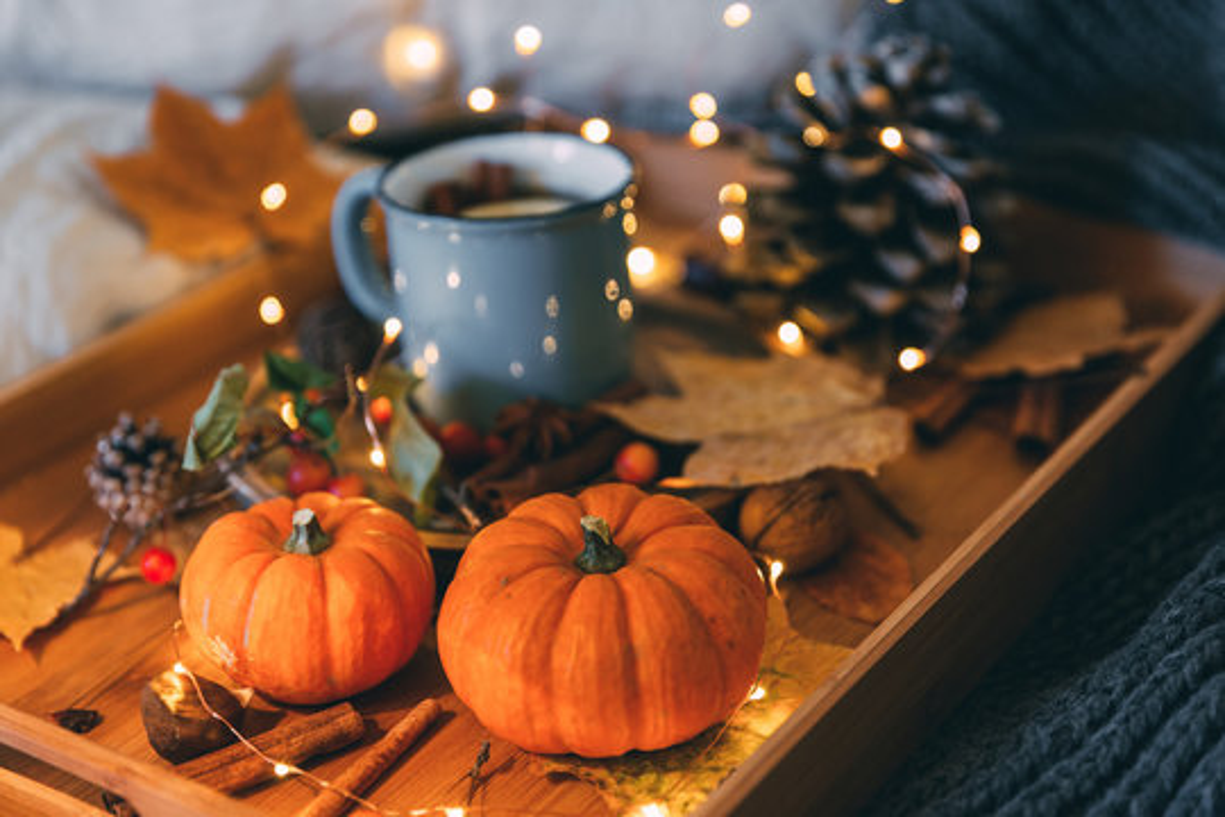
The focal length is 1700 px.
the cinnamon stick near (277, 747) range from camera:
44.6 centimeters.
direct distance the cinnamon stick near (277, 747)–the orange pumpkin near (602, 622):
9.4 centimeters.
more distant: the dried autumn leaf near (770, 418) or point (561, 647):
The dried autumn leaf near (770, 418).
